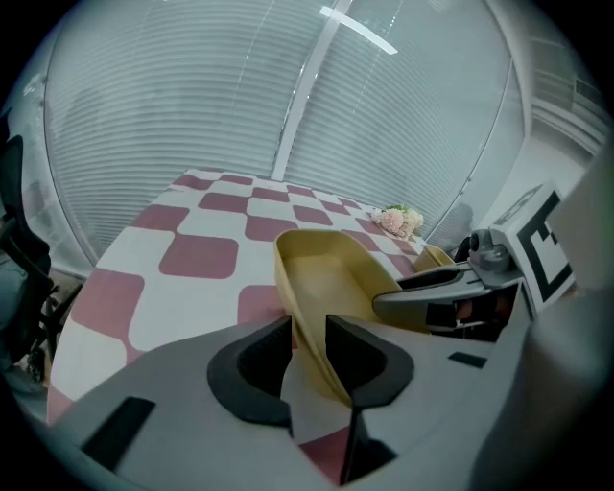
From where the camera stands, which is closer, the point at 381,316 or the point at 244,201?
the point at 381,316

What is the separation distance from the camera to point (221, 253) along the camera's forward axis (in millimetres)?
152

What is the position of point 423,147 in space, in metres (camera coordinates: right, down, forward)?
(0.486, -0.411, 0.440)

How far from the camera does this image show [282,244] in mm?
154

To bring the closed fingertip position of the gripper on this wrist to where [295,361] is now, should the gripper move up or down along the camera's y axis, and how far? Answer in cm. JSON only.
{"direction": "down", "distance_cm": 5.8}

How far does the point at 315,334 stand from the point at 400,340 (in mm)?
86

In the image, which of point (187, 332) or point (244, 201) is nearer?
point (187, 332)

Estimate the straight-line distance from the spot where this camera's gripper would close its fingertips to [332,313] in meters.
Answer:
0.04

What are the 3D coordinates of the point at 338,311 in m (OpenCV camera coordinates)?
(0.033, 0.072, 0.146)

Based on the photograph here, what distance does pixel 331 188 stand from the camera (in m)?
0.50

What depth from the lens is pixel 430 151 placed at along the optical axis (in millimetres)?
458

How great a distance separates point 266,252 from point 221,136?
1.251ft

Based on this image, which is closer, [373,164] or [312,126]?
[312,126]

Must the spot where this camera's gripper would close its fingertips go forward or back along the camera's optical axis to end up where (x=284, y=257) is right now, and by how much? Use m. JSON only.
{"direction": "forward", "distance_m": 0.055}

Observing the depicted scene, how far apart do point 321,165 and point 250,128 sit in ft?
0.80

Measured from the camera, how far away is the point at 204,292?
11.2 cm

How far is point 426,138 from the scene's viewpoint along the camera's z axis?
1.361 feet

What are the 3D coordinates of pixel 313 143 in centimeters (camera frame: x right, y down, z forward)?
(1.7, -31.1, 39.0)

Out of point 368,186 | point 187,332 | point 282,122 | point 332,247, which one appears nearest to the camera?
point 187,332

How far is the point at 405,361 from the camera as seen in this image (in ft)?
0.14

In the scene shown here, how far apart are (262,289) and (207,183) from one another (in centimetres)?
28.2

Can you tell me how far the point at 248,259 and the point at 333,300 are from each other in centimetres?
10.6

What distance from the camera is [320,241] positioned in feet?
0.59

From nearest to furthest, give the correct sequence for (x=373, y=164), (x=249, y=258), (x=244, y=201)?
(x=249, y=258) < (x=244, y=201) < (x=373, y=164)

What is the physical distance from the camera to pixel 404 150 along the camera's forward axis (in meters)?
0.44

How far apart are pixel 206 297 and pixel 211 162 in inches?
16.46

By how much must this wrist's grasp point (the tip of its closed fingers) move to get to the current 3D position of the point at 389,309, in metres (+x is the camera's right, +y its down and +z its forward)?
(0.068, 0.006, 0.007)
